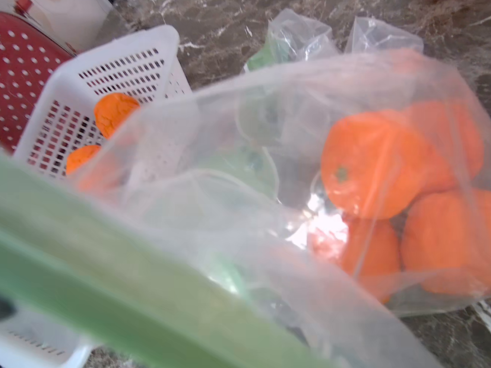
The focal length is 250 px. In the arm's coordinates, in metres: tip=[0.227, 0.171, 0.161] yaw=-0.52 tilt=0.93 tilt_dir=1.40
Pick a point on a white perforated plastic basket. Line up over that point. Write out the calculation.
White perforated plastic basket: pixel (135, 66)
Where the gripper would land: (258, 342)
Offset right in the picture ≈ -0.216 m
Offset up in the picture ≈ 0.296 m
Picture right, in the arm's axes = (cos(yaw), sin(yaw)) = (cos(-0.52), sin(-0.52)) = (0.868, -0.497)
Picture up, in the arm's axes = (-sin(yaw), cos(yaw)) = (0.497, 0.868)
Move = offset right × picture right + offset up × picture up = -0.216 × (0.868, -0.497) + 0.296 × (0.497, 0.868) = (-0.040, 0.364) m
Goal = tip + move = (0.227, 0.171) + (-0.040, 0.364) = (0.187, 0.535) m
Distance to move = √((-0.040)² + 0.364²) = 0.366 m
Lined up to begin with (within 0.02 m)? 0.366 ≥ 0.02, so no
